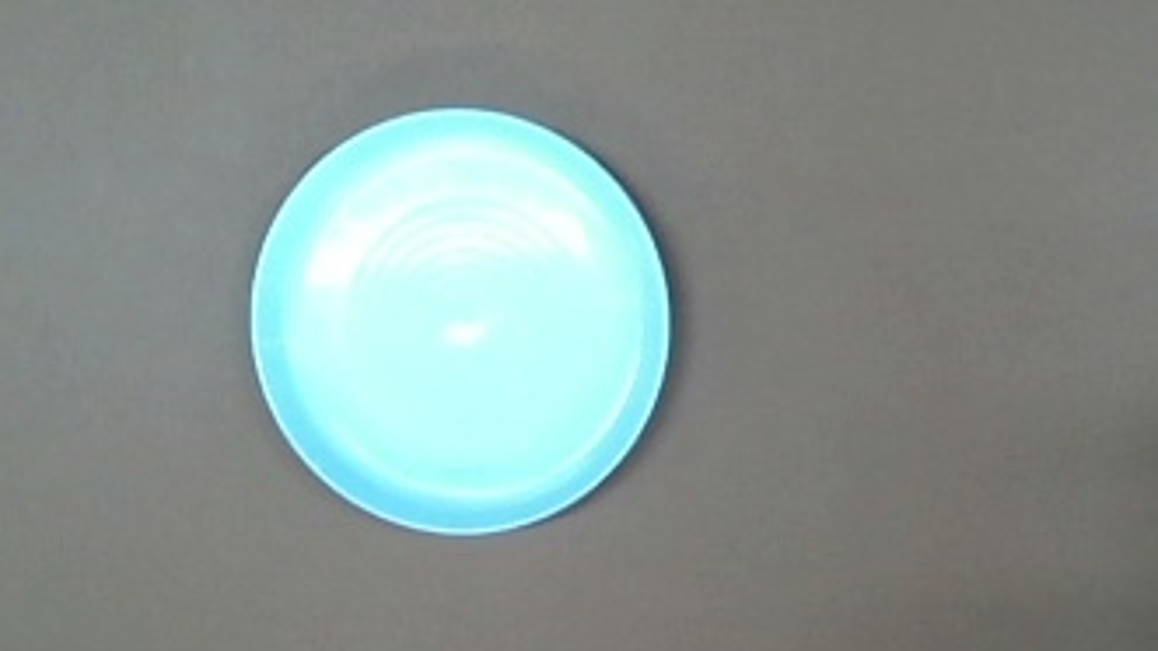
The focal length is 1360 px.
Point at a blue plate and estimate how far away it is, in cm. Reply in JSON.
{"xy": [460, 281], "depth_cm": 60.3}
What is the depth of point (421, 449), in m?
0.613
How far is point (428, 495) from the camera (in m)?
0.613
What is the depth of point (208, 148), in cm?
60.8
